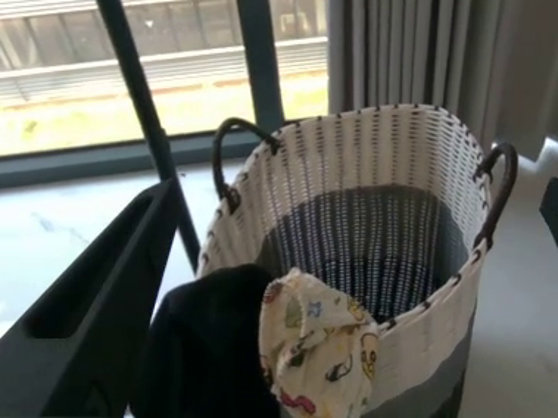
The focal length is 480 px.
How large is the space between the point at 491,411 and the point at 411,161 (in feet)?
1.421

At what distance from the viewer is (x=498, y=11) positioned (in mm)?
881

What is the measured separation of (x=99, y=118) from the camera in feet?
4.150

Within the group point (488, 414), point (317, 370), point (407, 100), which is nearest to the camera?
point (317, 370)

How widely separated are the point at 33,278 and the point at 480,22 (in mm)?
1052

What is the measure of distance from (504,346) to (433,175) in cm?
34.4

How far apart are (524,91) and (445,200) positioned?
423 mm

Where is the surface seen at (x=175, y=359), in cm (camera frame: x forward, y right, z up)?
(48.0, -10.0, -14.9)

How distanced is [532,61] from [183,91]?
2.694 feet

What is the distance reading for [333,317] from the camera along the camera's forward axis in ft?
1.559

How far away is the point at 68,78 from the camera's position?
4.012 ft

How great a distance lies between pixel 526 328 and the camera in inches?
33.49

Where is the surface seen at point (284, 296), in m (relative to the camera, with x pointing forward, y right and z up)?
(0.463, 0.007, -0.085)

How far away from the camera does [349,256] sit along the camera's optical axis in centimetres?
88.3

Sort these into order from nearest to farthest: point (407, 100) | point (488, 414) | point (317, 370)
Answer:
point (317, 370) → point (488, 414) → point (407, 100)

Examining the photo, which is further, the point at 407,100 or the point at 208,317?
the point at 407,100

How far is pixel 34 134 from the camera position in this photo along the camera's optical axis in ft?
4.231

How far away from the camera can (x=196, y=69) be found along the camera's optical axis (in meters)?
1.188

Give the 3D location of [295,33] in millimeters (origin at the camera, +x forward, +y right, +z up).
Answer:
(1139, 42, 425)

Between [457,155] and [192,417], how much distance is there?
0.530 m

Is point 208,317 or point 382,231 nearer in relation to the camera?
point 208,317

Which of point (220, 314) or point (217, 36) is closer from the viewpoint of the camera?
point (220, 314)

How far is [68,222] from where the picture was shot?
1.098 m
